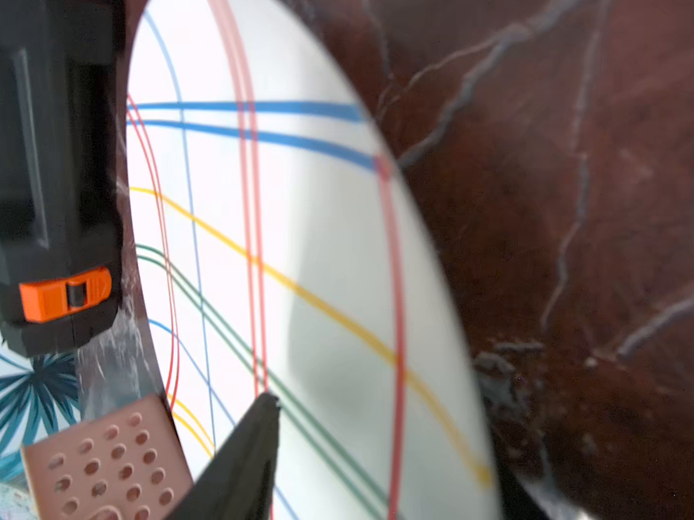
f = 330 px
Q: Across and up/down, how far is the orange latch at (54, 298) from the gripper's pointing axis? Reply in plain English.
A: The sideways and vertical offset from the gripper's axis to the orange latch at (54, 298) is 232 mm left and 75 mm down.
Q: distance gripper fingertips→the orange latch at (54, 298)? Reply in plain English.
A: The gap between the jaw tips and the orange latch at (54, 298) is about 280 mm.
